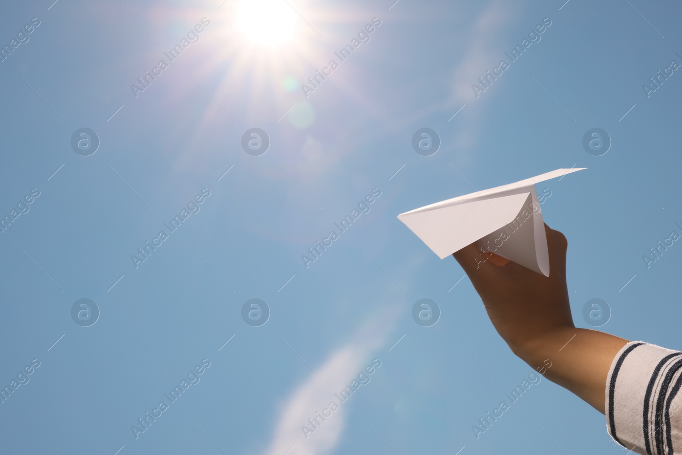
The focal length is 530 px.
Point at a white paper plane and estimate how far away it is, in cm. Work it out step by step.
Location: (489, 222)
Endpoints: (397, 218), (542, 221)
Size in pixels = √((542 - 397)² + (221 - 218)²) = 145 px
True size ≈ 16.0 cm
Depth = focal length × true size / size in pixels = 530 × 16.0 / 145 = 58.5 cm
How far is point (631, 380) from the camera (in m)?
0.436
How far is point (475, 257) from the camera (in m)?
0.572
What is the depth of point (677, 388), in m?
0.409
